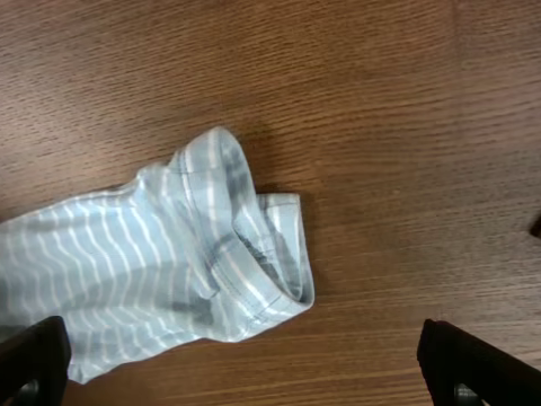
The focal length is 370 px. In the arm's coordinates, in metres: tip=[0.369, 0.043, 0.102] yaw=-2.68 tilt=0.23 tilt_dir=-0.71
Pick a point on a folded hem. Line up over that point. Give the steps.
Folded hem: pixel (232, 236)
Where the gripper would land: (270, 226)
Error right in the image ≈ -0.021 m
Error up in the image ≈ -0.005 m
Image right, in the arm's axes = (cos(yaw), sin(yaw)) = (cos(-2.68), sin(-2.68)) = (-0.895, -0.445)
Image up, in the arm's axes = (-sin(yaw), cos(yaw)) = (0.445, -0.895)
Move = error right · image right + error up · image up = -0.021 · (-0.895, -0.445) + (-0.005) · (0.445, -0.895) = (0.017, 0.014) m
Goal = tip + move = (0.369, 0.043) + (0.017, 0.014) = (0.386, 0.057) m
Distance to move = √(0.017² + 0.014²) = 0.022 m
Lined up before moving (within 0.02 m)? 0.022 ≥ 0.02, so no
